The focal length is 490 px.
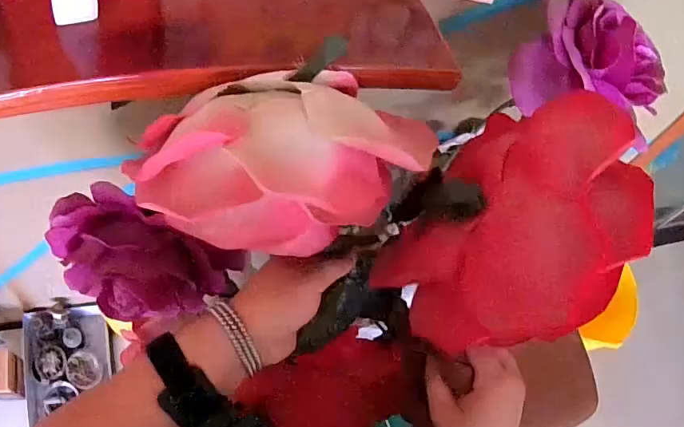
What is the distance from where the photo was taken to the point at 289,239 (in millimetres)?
284

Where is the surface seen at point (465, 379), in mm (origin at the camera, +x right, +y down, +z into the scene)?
(92, 121, 339)

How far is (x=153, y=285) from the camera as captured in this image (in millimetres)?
407

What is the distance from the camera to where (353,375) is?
0.437 meters

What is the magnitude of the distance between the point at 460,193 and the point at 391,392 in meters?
0.217

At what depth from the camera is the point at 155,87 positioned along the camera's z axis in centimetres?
33.1

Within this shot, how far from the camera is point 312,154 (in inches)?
10.28

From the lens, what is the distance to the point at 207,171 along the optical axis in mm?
261

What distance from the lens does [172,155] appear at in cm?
26.4

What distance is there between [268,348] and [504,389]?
18.0 centimetres

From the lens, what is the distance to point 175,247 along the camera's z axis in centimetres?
40.5

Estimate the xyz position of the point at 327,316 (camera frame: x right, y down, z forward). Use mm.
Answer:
(-11, 79, 375)

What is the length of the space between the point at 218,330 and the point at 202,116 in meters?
0.136

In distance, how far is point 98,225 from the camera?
385mm

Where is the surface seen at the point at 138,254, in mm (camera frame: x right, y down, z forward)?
(-173, 33, 392)
